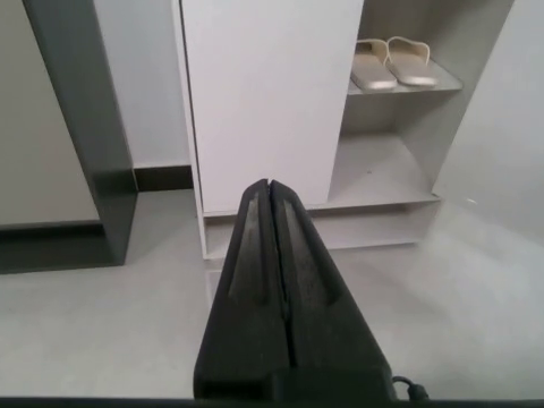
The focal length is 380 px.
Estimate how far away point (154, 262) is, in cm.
81.1
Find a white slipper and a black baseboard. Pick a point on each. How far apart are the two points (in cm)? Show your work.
White slipper: at (407, 61), depth ≈ 67.5 cm
Black baseboard: at (158, 179), depth ≈ 95.8 cm
Offset across the image ≈ 54.0 cm
Depth offset = 95.8 - 67.5 = 28.3 cm
Straight-line distance = √(offset across the image² + depth offset²) = √(54.0² + 28.3²) = 61.0 cm
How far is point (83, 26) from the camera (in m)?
0.631
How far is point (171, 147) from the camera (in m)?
0.912
